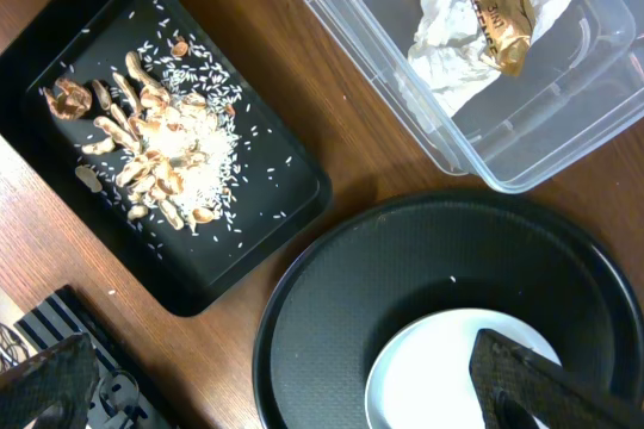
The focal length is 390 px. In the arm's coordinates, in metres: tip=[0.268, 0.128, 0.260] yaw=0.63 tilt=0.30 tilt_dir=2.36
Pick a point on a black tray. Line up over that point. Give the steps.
Black tray: at (186, 272)
Where the gripper would land: (299, 206)
Error right in the image ≈ -0.110 m
Error up in the image ≈ -0.067 m
Image right, in the arm's axes = (cos(yaw), sin(yaw)) = (cos(0.63), sin(0.63)) = (0.808, 0.589)
Image up, in the arm's axes = (-sin(yaw), cos(yaw)) = (-0.589, 0.808)
Move = error right * image right + error up * image up = -0.110 * (0.808, 0.589) + (-0.067) * (-0.589, 0.808) = (-0.049, -0.119) m
Goal = tip + move = (0.268, 0.128) + (-0.049, -0.119) = (0.219, 0.009) m
Distance to move = sqrt((-0.049)^2 + (-0.119)^2) = 0.129 m
Lined up already (within 0.02 m)? 0.129 >= 0.02, so no
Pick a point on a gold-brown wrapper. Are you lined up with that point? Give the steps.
Gold-brown wrapper: at (507, 19)
Where the gripper would land: (299, 206)
Error right in the image ≈ 0.152 m
Error up in the image ≈ 0.149 m
Image right, in the arm's axes = (cos(yaw), sin(yaw)) = (cos(0.63), sin(0.63)) = (0.808, 0.589)
Image up, in the arm's axes = (-sin(yaw), cos(yaw)) = (-0.589, 0.808)
Move = error right * image right + error up * image up = 0.152 * (0.808, 0.589) + 0.149 * (-0.589, 0.808) = (0.035, 0.210) m
Goal = tip + move = (0.268, 0.128) + (0.035, 0.210) = (0.303, 0.338) m
Distance to move = sqrt(0.035^2 + 0.210^2) = 0.213 m
Lined up (within 0.02 m)? 0.213 >= 0.02, so no
